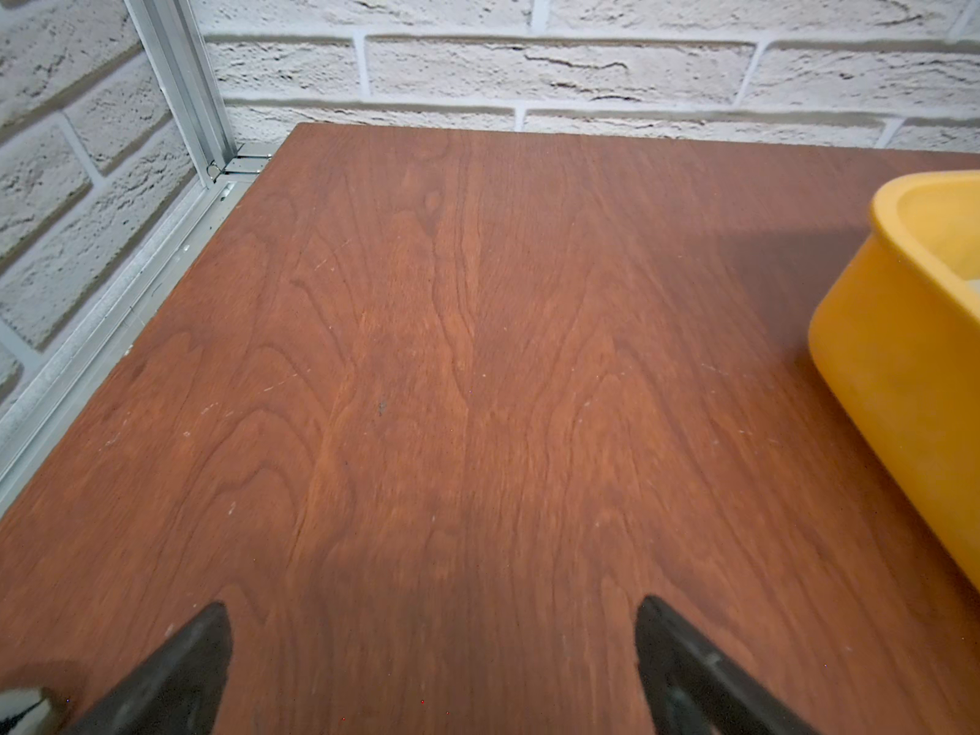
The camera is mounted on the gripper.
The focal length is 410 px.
> How far do I shift left or right to line up with the shallow yellow plastic tub seen at (925, 363), in cm? Digits only. Count left as positive.
-17
> Teleop question: on the wrist feed, do I drive up or down to aim at the shallow yellow plastic tub seen at (925, 363)?
up
> Robot self-check: advance 10cm in gripper direction; still short of the shallow yellow plastic tub seen at (925, 363)? True or false?
False.
